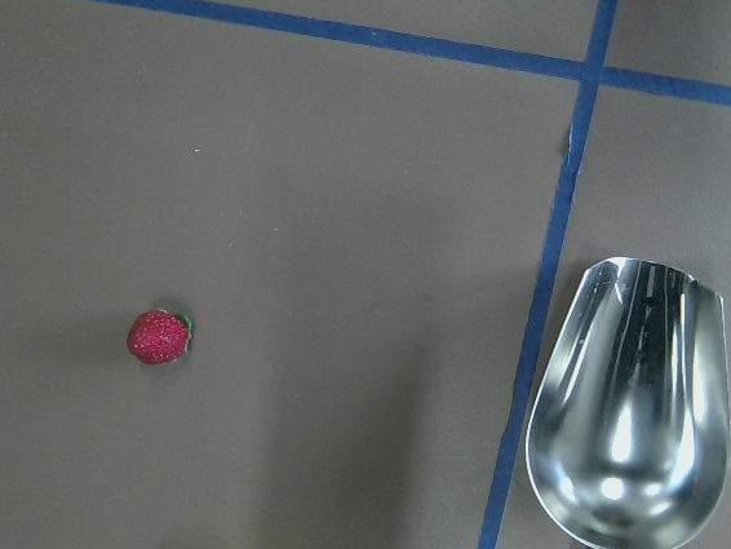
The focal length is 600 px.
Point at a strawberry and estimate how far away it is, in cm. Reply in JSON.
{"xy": [159, 337], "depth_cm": 33.3}
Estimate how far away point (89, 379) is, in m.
0.37
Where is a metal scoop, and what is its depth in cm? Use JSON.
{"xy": [627, 445], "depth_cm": 30.8}
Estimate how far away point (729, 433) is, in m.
0.30
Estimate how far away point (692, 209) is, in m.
0.32
